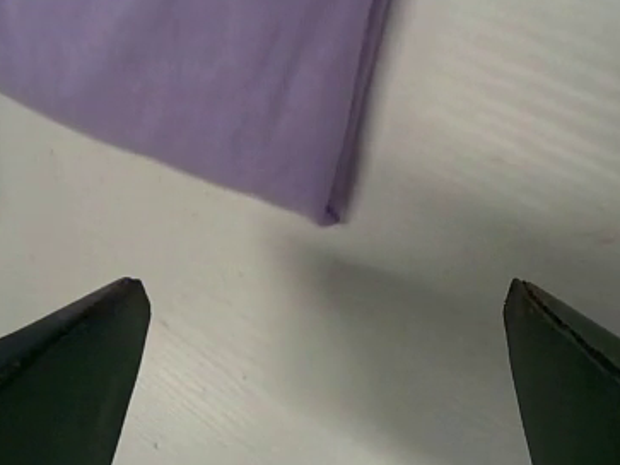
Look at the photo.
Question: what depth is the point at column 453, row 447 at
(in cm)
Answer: About 18.8 cm.

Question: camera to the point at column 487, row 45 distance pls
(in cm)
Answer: About 14.6 cm.

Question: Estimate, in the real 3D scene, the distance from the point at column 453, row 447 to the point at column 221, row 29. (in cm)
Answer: About 13.5 cm.

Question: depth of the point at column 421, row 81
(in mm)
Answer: About 158 mm.

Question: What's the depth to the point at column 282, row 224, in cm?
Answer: About 19.9 cm.

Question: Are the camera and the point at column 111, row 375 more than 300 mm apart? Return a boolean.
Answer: False

